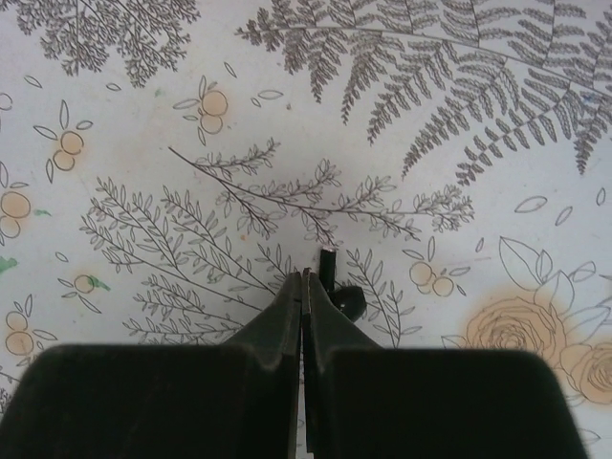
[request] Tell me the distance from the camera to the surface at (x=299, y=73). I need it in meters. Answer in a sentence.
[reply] The surface at (x=299, y=73) sits 0.143 m from the camera.
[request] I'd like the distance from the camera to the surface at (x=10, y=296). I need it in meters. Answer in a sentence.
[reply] By my estimate, the surface at (x=10, y=296) is 0.161 m from the camera.
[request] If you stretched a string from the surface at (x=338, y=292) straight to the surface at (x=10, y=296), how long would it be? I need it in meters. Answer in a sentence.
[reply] The surface at (x=10, y=296) lies at a distance from the surface at (x=338, y=292) of about 0.142 m.
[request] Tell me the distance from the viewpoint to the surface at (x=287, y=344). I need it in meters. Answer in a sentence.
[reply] The surface at (x=287, y=344) lies at roughly 0.080 m from the camera.
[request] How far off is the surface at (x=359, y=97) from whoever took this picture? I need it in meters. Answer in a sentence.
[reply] The distance between the camera and the surface at (x=359, y=97) comes out to 0.143 m.
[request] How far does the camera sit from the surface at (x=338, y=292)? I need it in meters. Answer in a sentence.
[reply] Looking through the camera, the surface at (x=338, y=292) is about 0.151 m away.
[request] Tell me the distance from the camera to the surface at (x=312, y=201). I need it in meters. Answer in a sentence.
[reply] Along the camera's viewing axis, the surface at (x=312, y=201) is 0.149 m out.
